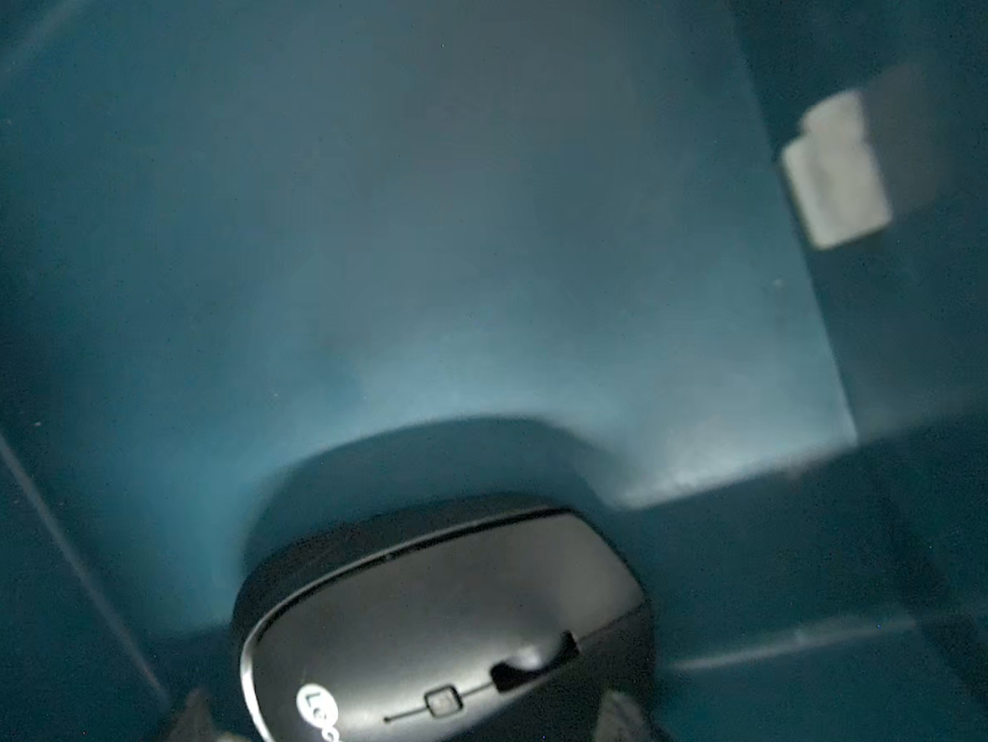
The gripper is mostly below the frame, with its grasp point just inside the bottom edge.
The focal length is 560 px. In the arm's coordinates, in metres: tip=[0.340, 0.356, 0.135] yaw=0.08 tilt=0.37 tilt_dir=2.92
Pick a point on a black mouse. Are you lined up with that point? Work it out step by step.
Black mouse: pixel (443, 645)
Going straight down, the gripper lands at: (469, 620)
Error right in the image ≈ -0.004 m
Error up in the image ≈ -0.006 m
Image right, in the arm's axes = (cos(yaw), sin(yaw)) = (cos(0.08), sin(0.08)) = (0.997, 0.080)
Image up, in the arm's axes = (-sin(yaw), cos(yaw)) = (-0.080, 0.997)
Move = error right × image right + error up × image up = -0.004 × (0.997, 0.080) + (-0.006) × (-0.080, 0.997) = (-0.004, -0.006) m
New position = tip + move = (0.340, 0.356) + (-0.004, -0.006) = (0.336, 0.350) m
Length of the move = √((-0.004)² + (-0.006)²) = 0.007 m
Lined up (within 0.02 m)? 0.007 < 0.02, so yes
